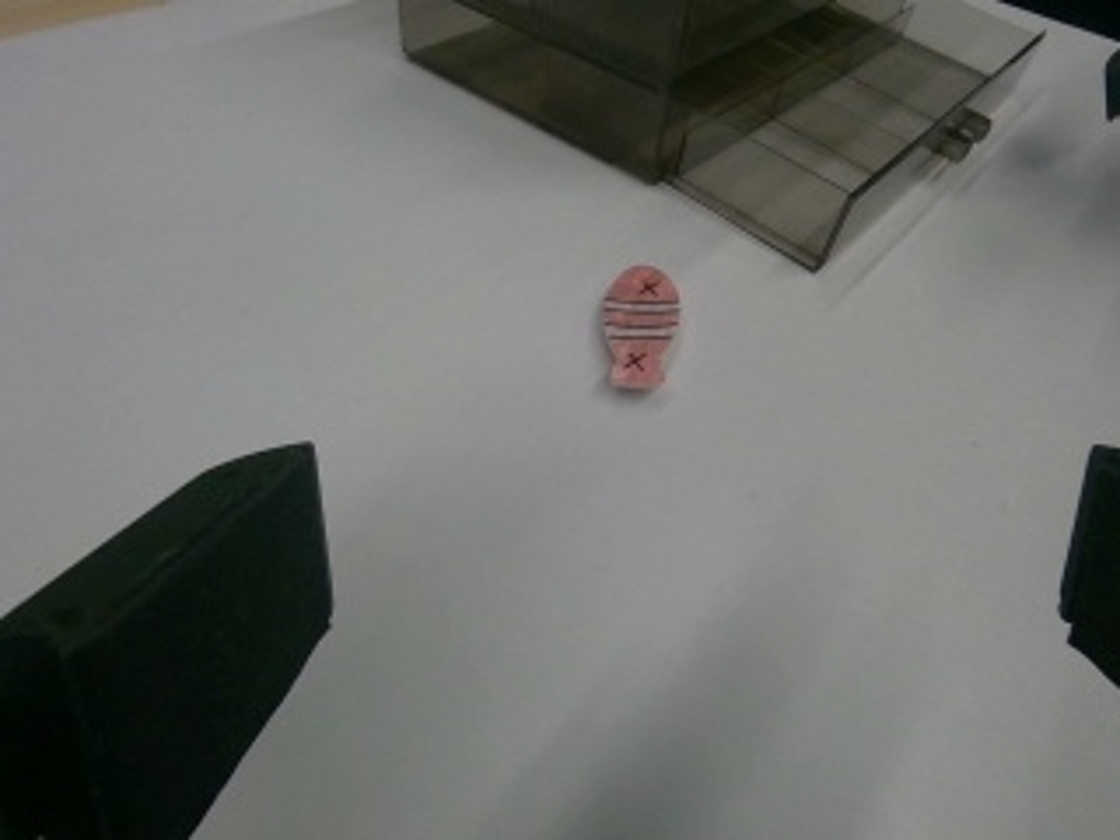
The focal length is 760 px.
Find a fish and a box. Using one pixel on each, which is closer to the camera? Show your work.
Fish: pixel (638, 327), depth ≈ 22.1 cm
Box: pixel (708, 89), depth ≈ 27.1 cm
Compare the depths: 22.1 < 27.1
Answer: fish
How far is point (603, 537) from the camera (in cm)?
18.1
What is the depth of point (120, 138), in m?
0.256
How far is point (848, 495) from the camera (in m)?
0.199
